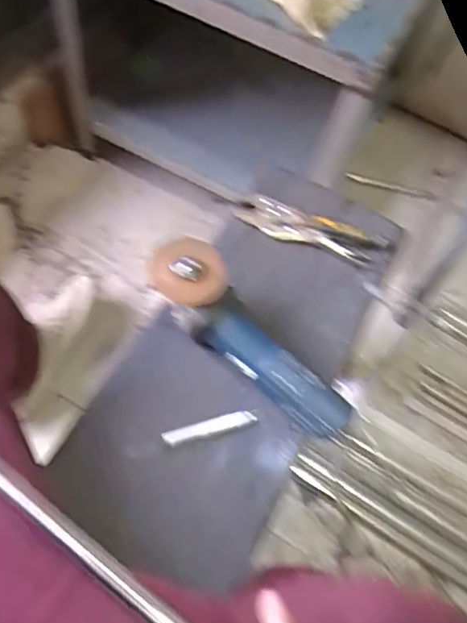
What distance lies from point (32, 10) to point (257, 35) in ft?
1.415

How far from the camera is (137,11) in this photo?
0.924 m

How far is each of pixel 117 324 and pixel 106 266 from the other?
0.544 ft

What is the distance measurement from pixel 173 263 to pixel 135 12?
0.596 meters

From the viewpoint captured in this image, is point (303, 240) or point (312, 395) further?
point (303, 240)

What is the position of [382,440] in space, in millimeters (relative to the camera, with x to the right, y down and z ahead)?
(290, 250, 1042)

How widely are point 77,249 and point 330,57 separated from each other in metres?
0.684

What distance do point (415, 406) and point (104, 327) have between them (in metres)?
0.635

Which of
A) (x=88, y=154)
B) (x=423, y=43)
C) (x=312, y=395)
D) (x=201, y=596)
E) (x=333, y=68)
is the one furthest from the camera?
(x=88, y=154)

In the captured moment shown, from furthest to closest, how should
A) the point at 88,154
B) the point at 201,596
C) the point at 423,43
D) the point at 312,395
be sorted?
the point at 88,154, the point at 423,43, the point at 312,395, the point at 201,596

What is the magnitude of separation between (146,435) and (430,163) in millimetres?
1123

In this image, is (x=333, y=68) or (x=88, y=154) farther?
(x=88, y=154)

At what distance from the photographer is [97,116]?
3.786ft

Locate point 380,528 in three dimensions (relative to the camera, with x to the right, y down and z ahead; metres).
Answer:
(0.270, 0.397, 0.993)

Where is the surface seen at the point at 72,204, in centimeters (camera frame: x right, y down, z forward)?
(-38.3, -25.4, 122.0)

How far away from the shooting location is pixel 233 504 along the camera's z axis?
59.8 cm

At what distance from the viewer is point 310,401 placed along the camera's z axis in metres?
0.610

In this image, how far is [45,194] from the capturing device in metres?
1.203

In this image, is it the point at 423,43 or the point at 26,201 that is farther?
the point at 26,201

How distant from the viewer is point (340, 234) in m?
0.738

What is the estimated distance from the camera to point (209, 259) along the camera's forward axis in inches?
23.74

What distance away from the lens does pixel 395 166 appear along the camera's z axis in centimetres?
129.9

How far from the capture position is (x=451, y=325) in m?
1.175
